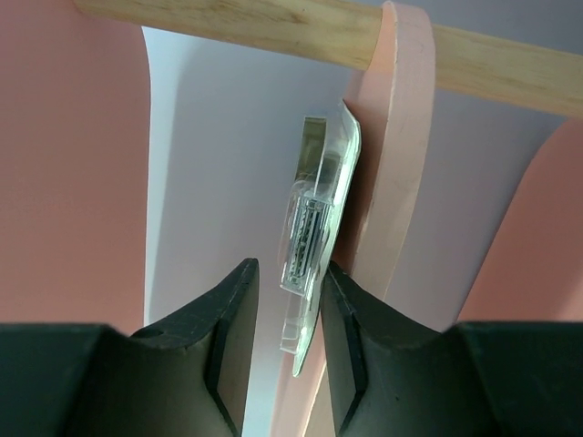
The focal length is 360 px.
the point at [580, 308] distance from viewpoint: 22.6 cm.
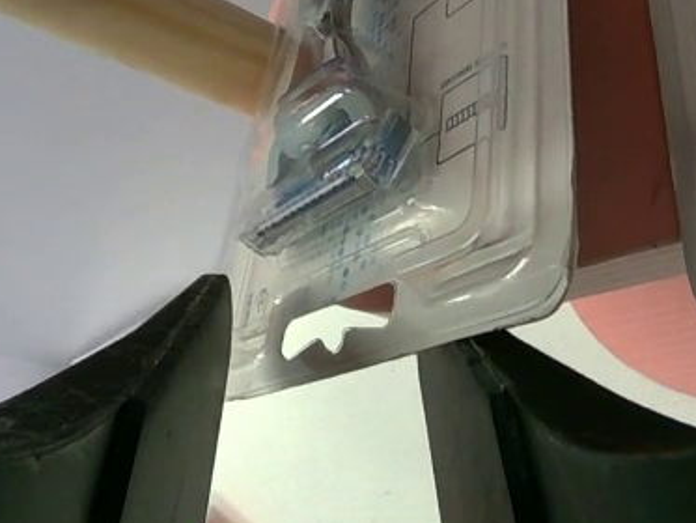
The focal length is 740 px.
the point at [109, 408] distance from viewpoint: 8.2 cm.
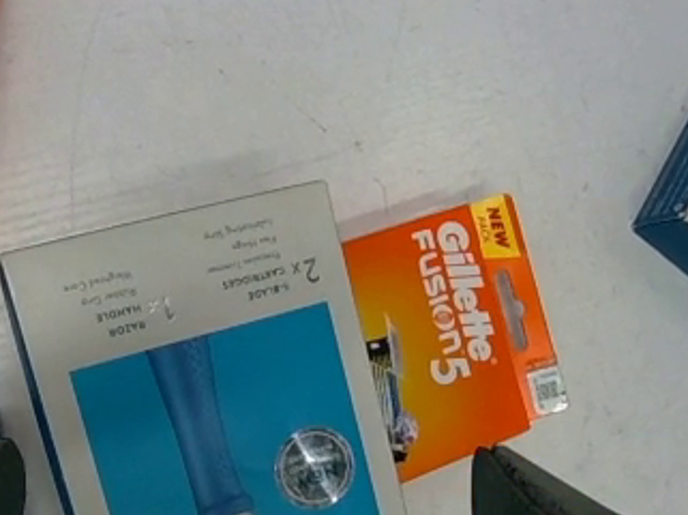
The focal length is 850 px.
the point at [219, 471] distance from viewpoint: 27.0 cm.
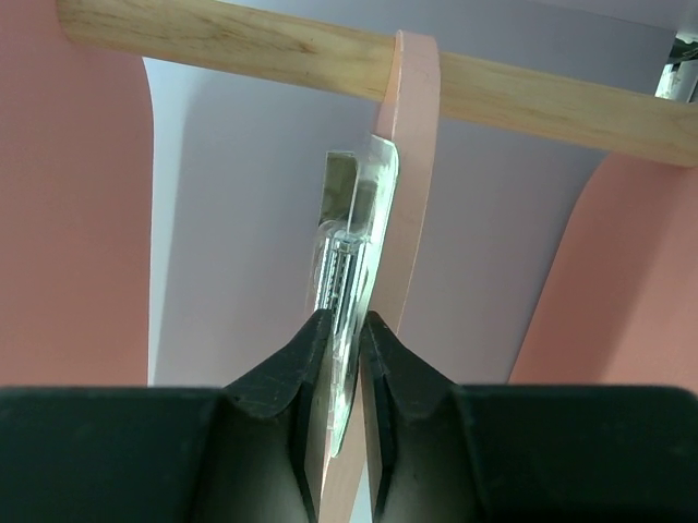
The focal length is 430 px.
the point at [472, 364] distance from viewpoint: 37.8 cm.
